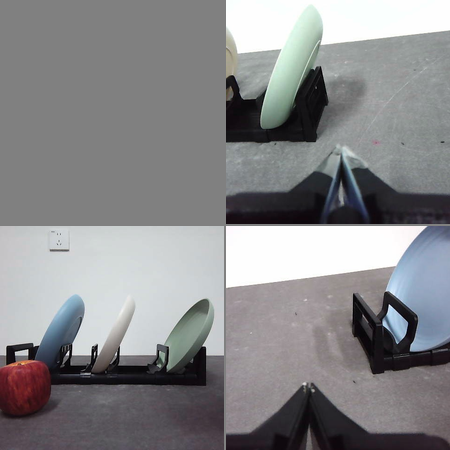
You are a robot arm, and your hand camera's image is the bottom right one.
Centering the tool tip on the blue plate located at (429, 291) calls for a sideways translation of 185 mm to the right.
Centering the tool tip on the plate rack located at (379, 337) calls for a sideways translation of 91 mm to the right.
The blue plate located at (429, 291) lies ahead of the gripper tips, along the gripper axis, by 240 mm.
In the gripper's frame, the blue plate located at (429, 291) sits relative to its pointing line, up or down, at 28 mm up.
Ignoring sideways offset, the plate rack located at (379, 337) is ahead of the fingertips along the tool axis by 160 mm.
